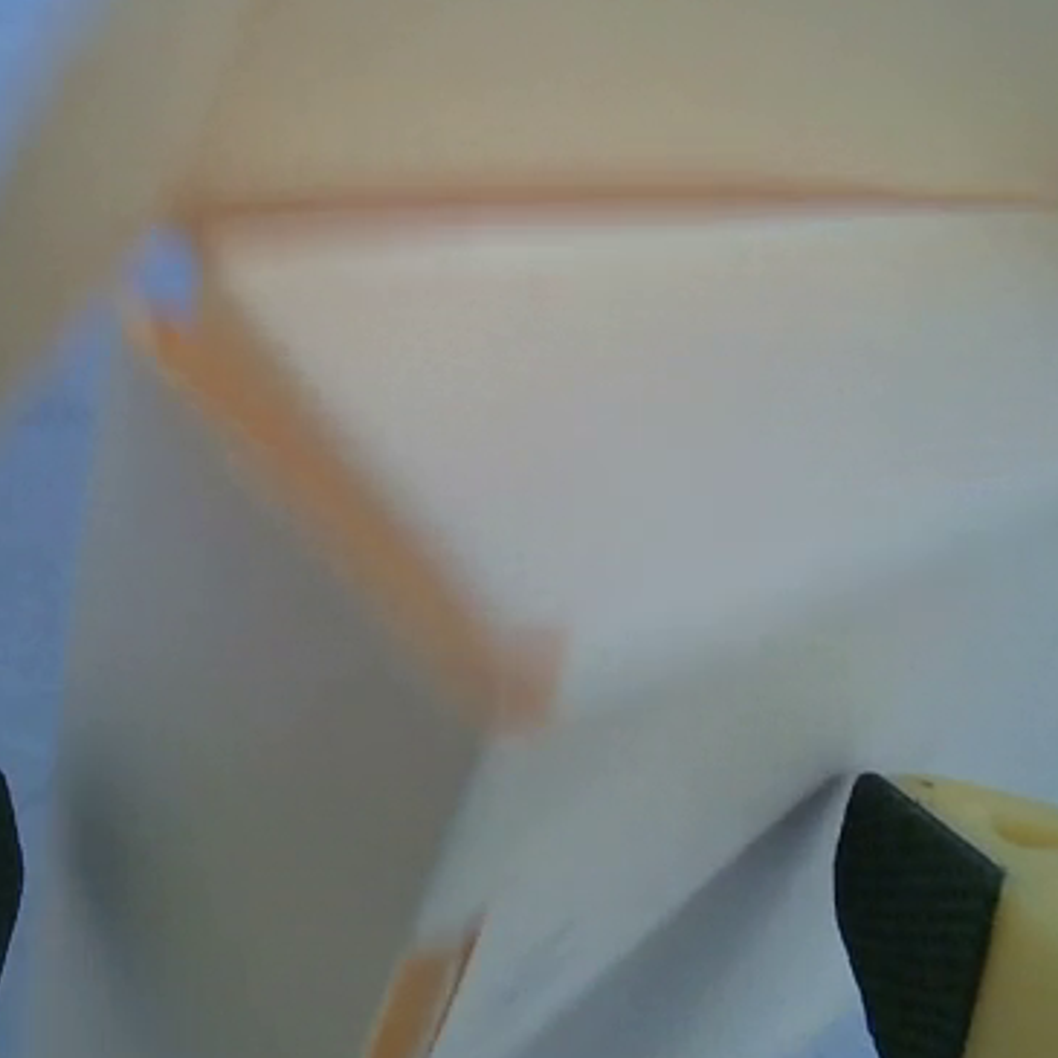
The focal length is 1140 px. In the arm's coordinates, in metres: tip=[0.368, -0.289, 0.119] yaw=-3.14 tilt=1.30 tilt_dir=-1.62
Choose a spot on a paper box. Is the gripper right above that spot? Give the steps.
Paper box: pixel (729, 375)
Spot straight below the gripper: below the picture
Gap right in the picture: about 0.018 m
Gap up in the picture: about 0.023 m
Picture right, in the arm's axes = (cos(yaw), sin(yaw)) = (cos(-3.14), sin(-3.14)) = (-1.000, -0.002)
Picture up, in the arm's axes = (-sin(yaw), cos(yaw)) = (0.002, -1.000)
Move = gap right * picture right + gap up * picture up = 0.018 * (-1.000, -0.002) + 0.023 * (0.002, -1.000) = (-0.018, -0.023) m
Target = tip + move = (0.368, -0.289) + (-0.018, -0.023) = (0.350, -0.312) m
Length of the move = sqrt((-0.018)^2 + (-0.023)^2) = 0.029 m
Lined up (within 0.02 m)? 0.029 >= 0.02, so no
